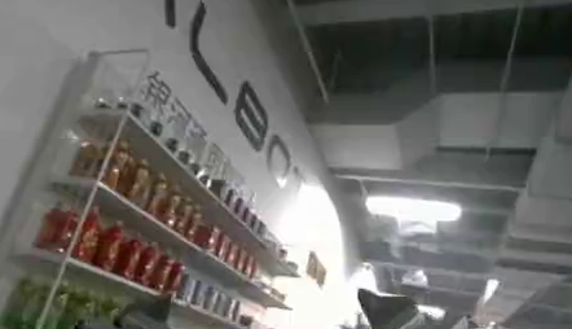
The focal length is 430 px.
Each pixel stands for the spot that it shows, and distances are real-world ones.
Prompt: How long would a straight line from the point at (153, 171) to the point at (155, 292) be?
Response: Going straight from the point at (153, 171) to the point at (155, 292) covers 0.610 metres.

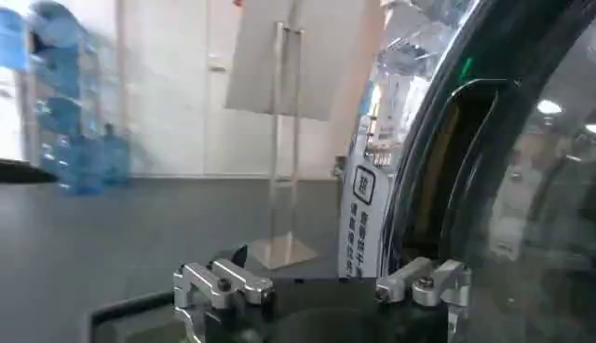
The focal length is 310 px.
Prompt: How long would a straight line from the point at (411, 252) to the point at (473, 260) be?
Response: Going straight from the point at (411, 252) to the point at (473, 260) covers 0.045 metres.

